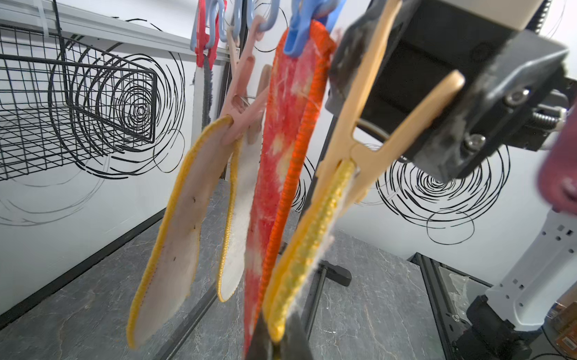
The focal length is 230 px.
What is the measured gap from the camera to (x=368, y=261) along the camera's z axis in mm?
677

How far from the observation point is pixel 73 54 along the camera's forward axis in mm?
346

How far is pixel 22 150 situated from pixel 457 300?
0.96 metres

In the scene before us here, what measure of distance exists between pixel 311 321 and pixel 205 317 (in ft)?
0.66

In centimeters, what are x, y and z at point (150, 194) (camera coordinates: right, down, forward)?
(-36.7, 3.7, 60.0)

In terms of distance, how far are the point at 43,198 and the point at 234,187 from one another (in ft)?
1.35

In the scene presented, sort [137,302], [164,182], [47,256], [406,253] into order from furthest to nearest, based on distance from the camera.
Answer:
[406,253] → [164,182] → [47,256] → [137,302]

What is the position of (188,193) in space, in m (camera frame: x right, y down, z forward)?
(-0.074, 0.009, 0.166)

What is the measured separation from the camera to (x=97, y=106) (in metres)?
0.41

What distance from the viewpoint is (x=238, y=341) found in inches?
15.53

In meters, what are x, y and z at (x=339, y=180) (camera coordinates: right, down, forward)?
(0.017, 0.000, 0.080)

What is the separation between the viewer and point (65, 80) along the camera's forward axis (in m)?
0.34

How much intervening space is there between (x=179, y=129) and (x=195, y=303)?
1.442ft

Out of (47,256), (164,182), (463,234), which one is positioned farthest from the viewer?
(463,234)

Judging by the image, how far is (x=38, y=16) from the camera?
266mm

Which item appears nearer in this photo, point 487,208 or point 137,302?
point 137,302

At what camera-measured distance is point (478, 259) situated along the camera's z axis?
72.9 centimetres

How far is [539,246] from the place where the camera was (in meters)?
0.38

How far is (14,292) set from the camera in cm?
35.4

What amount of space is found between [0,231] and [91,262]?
149 millimetres

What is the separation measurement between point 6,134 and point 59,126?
66mm

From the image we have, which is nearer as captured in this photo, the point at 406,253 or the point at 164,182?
the point at 164,182
